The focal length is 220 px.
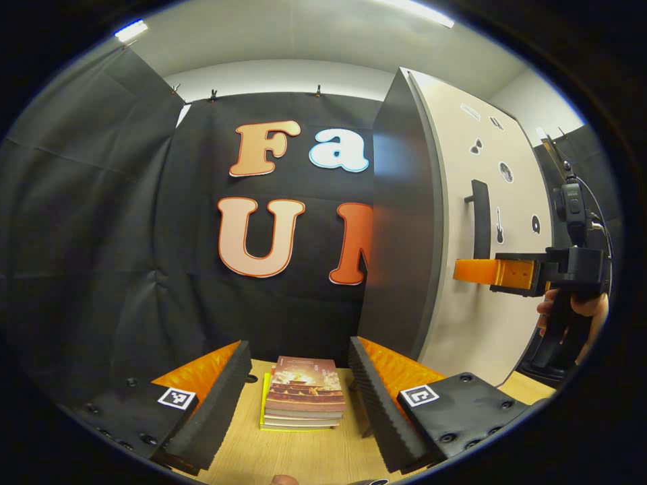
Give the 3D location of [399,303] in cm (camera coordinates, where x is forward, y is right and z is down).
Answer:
(37.2, 14.6, 12.7)

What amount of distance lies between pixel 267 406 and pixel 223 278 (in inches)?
22.00

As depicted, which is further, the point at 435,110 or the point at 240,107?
the point at 240,107

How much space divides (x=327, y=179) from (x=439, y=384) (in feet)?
2.638

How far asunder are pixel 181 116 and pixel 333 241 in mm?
1090

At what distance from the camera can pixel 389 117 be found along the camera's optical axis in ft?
1.556

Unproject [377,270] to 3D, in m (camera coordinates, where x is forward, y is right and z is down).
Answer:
(0.557, 0.144, 0.083)

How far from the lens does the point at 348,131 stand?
83.7cm

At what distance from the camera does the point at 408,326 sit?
0.312 metres

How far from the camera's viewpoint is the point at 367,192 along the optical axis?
79.7 centimetres

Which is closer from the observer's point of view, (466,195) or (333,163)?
(466,195)

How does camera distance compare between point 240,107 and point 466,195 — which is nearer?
point 466,195

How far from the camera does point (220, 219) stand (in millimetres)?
750

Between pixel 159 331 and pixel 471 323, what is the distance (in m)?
1.001

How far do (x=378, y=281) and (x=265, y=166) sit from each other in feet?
2.071

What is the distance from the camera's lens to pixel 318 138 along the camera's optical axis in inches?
32.31

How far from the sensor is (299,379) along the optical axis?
0.439 m

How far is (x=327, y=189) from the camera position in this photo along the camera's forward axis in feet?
2.580

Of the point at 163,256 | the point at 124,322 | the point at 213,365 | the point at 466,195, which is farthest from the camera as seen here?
the point at 163,256

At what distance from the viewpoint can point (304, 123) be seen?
2.726 feet

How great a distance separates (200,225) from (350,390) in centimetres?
86.9

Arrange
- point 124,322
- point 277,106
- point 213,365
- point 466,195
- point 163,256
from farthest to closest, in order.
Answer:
point 277,106 → point 163,256 → point 124,322 → point 466,195 → point 213,365

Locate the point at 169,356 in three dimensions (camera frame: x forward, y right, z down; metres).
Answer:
(0.627, -0.644, 0.569)
